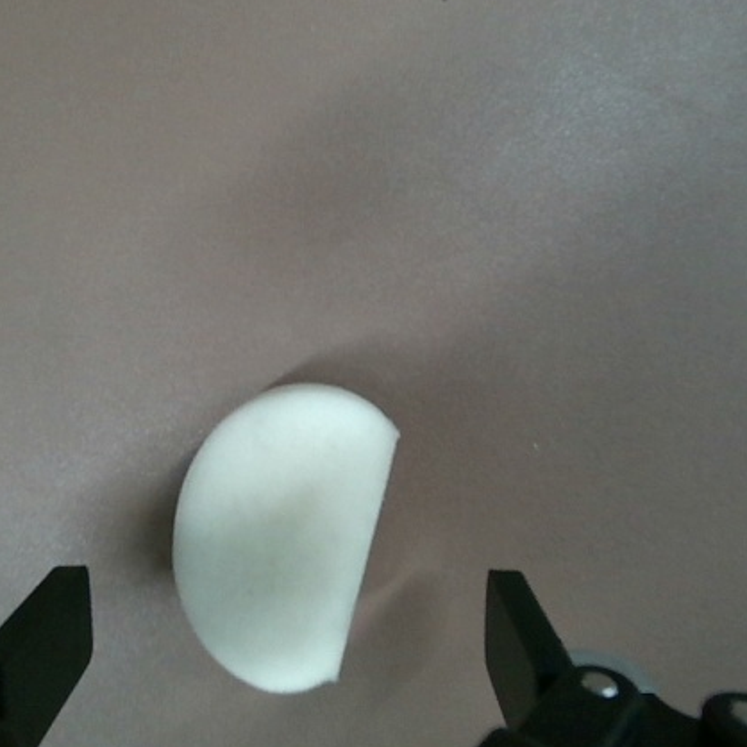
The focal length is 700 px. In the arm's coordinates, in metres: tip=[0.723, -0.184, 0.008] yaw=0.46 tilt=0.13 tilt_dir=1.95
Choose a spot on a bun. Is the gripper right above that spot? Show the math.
Bun: at (281, 533)
Going straight down, the gripper lands at: (287, 612)
Offset right in the image: about 0.000 m
Offset up in the image: about 0.023 m
Image right, in the arm's axes = (cos(yaw), sin(yaw)) = (cos(0.46), sin(0.46)) = (0.896, 0.444)
Image up, in the arm's axes = (-sin(yaw), cos(yaw)) = (-0.444, 0.896)
Move = offset right * image right + offset up * image up = 0.000 * (0.896, 0.444) + 0.023 * (-0.444, 0.896) = (-0.010, 0.021) m
New position = tip + move = (0.723, -0.184) + (-0.010, 0.021) = (0.713, -0.163) m
Length of the move = sqrt((-0.010)^2 + 0.021^2) = 0.023 m
Lined up (within 0.02 m)? 0.023 >= 0.02, so no
